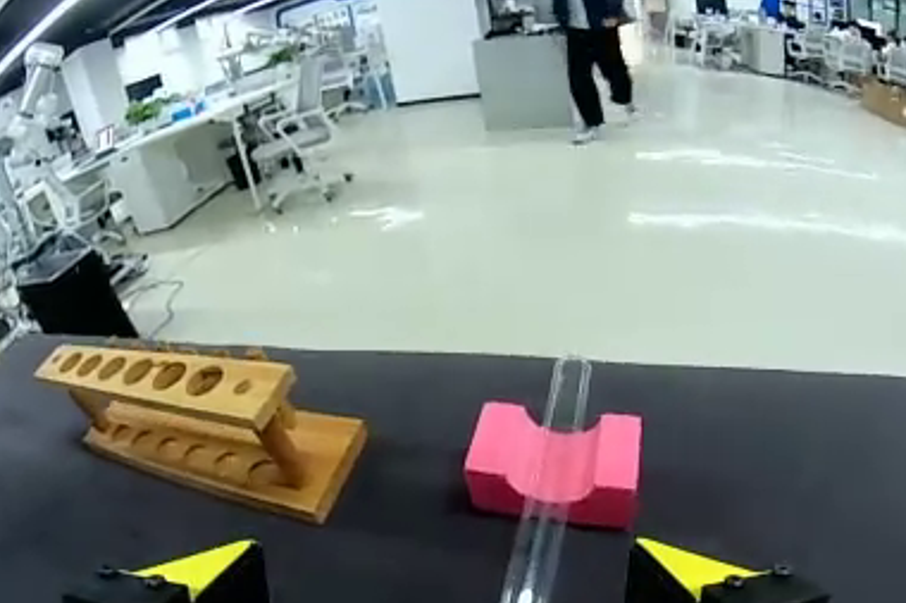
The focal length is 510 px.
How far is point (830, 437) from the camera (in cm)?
24.0
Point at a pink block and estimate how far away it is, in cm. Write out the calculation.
Position in the image: (590, 465)
Edges: (468, 456), (637, 473)
Apparent size = √((637 − 468)² + (473 − 456)²) = 170 px
Real size ≈ 7.7 cm
Depth = focal length × real size ÷ apparent size = 510 × 7.7 ÷ 170 = 23.1 cm
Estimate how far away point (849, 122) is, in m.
3.276
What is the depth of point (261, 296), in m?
2.141
